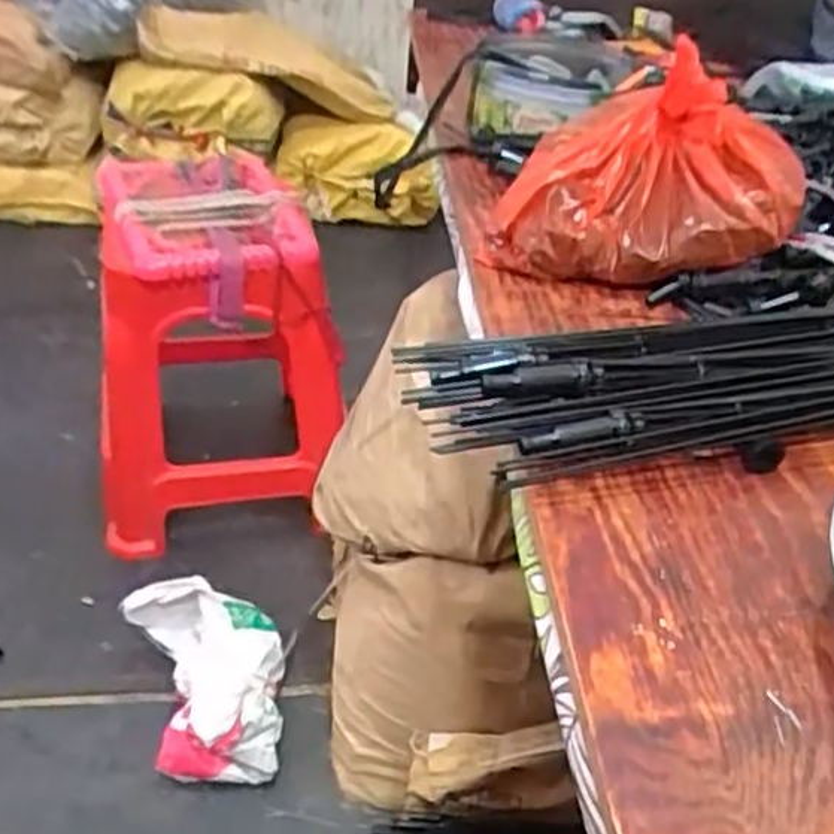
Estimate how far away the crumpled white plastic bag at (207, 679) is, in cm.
123.5
